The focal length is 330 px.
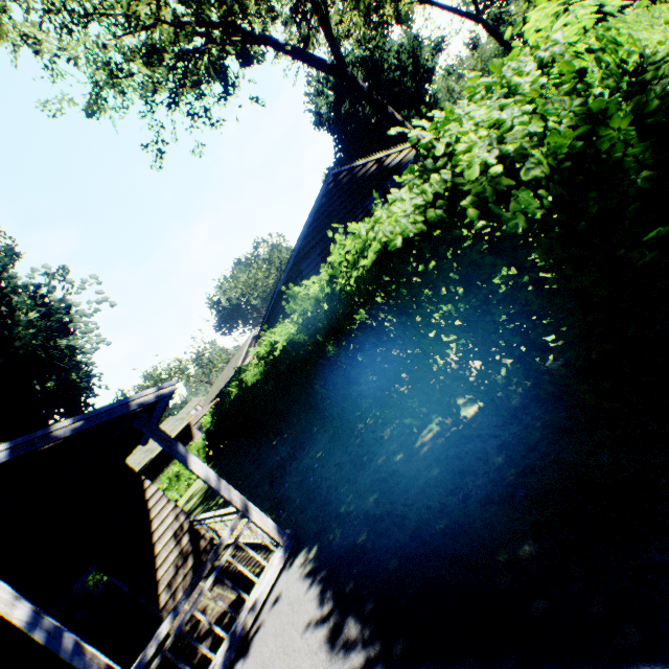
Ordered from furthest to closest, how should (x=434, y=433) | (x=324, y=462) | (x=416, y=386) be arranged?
(x=324, y=462), (x=434, y=433), (x=416, y=386)

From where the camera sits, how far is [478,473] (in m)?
3.90

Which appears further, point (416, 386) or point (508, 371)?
point (416, 386)

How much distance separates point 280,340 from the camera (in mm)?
6000

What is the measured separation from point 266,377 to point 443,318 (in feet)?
17.5

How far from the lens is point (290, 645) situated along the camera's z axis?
14.0ft

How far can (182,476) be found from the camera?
28.1m

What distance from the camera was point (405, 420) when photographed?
5254mm

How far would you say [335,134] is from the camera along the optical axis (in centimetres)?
6531

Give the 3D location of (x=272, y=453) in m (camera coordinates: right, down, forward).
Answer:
(-2.47, 4.70, 13.26)

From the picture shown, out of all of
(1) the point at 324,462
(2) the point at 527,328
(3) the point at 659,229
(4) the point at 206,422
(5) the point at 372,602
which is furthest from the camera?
(4) the point at 206,422

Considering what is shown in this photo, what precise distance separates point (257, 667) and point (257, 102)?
20.2 metres

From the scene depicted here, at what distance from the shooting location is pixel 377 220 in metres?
2.51

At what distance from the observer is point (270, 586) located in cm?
552

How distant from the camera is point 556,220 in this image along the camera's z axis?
2139 millimetres

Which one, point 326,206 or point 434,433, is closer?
point 434,433

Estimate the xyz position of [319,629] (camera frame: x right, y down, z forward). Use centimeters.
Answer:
(-18, 358, 406)

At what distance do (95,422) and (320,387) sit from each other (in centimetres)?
361

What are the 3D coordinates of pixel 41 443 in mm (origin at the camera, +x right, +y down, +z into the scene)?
(-3979, 1482, 4539)

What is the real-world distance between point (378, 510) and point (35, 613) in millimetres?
4550

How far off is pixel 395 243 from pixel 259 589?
6.03 m

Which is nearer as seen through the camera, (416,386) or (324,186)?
(416,386)

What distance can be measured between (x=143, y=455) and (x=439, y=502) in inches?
1633
